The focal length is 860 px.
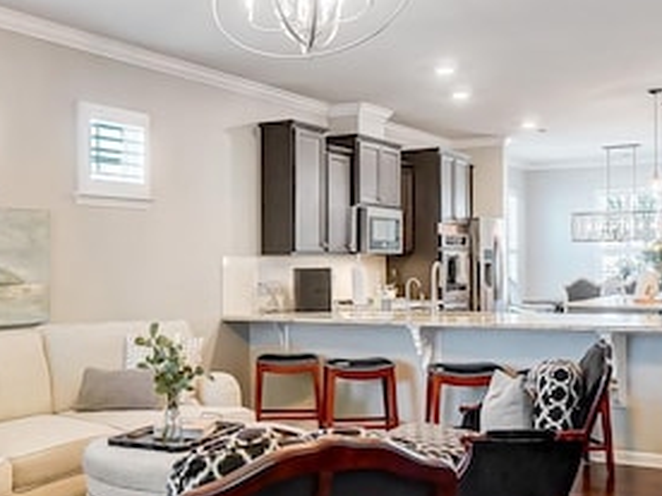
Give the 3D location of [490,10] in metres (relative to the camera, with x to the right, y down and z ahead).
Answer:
(0.91, -1.37, 5.09)

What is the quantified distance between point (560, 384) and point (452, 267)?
5047 mm

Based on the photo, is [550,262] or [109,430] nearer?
[109,430]

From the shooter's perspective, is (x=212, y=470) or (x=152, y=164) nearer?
(x=212, y=470)

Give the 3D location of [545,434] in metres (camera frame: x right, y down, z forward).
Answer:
(0.95, 0.84, 3.88)

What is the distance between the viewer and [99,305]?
5.51 m

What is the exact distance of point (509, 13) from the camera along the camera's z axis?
5.14 metres

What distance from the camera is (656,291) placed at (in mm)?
9281

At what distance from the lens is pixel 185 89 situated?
6.33 meters

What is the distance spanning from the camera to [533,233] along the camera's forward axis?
13.5m

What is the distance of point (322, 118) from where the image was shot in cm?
796

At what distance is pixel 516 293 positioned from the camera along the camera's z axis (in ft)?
42.4

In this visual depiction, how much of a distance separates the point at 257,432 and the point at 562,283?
39.3 ft

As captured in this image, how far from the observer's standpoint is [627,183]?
12811 millimetres

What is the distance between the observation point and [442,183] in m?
8.95

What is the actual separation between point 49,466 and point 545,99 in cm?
562

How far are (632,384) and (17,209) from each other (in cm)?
396

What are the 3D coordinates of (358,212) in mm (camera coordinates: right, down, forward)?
(236, -318, 7756)

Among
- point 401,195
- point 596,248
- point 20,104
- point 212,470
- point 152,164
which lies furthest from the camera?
point 596,248

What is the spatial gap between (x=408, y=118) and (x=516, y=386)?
5022 millimetres

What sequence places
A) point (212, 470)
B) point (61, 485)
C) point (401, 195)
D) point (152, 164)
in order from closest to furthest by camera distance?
point (212, 470) < point (61, 485) < point (152, 164) < point (401, 195)

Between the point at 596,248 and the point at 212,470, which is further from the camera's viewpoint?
the point at 596,248

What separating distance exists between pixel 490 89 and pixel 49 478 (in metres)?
4.98
